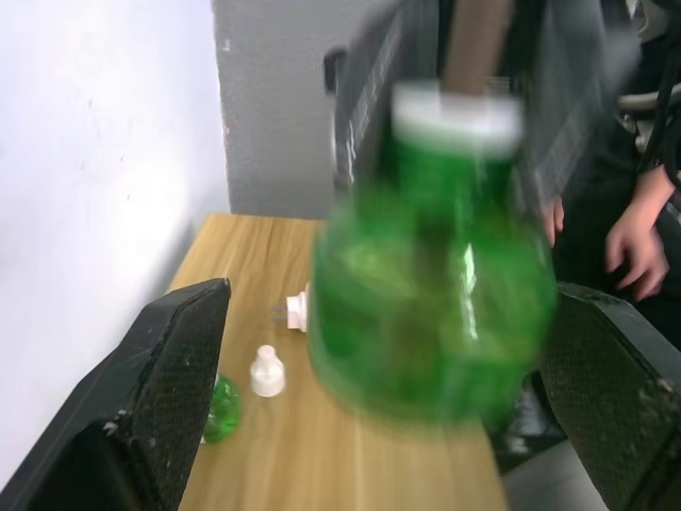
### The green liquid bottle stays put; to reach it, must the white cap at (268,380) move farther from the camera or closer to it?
closer

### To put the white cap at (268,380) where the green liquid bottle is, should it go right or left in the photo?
right

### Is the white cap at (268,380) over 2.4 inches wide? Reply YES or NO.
NO

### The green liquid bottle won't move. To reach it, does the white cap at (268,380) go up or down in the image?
up

